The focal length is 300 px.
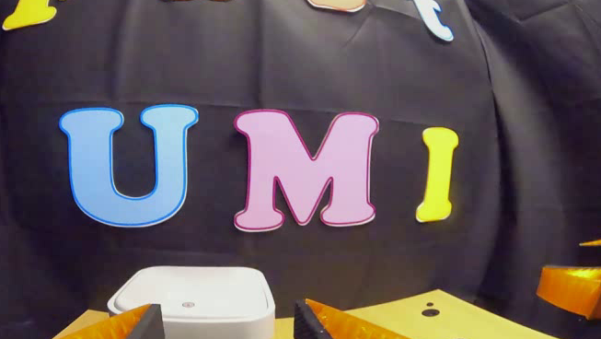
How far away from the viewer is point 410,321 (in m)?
0.717

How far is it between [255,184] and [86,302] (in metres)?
0.619

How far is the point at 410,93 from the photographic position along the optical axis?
0.770 m

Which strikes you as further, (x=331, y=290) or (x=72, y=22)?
(x=331, y=290)

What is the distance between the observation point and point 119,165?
56.5cm

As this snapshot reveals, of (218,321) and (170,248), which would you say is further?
(170,248)

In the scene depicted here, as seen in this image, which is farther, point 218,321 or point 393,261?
point 393,261

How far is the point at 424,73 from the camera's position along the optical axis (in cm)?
78.3

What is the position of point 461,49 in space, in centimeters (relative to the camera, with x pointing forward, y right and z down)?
(82.9, 58.5, -45.0)

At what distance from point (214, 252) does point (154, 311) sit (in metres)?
0.565

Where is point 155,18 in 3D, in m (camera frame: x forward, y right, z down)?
(0.564, -0.329, -0.423)

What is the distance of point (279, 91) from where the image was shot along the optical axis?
669 millimetres

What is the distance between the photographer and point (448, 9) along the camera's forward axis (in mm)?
827

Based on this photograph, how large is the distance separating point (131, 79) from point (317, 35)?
480 mm

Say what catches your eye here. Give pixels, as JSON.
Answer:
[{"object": "wooden desktop", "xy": [469, 335]}]

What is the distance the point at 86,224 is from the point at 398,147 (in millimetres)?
826

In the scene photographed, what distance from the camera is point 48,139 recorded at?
0.498 metres

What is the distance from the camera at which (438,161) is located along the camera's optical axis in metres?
0.811
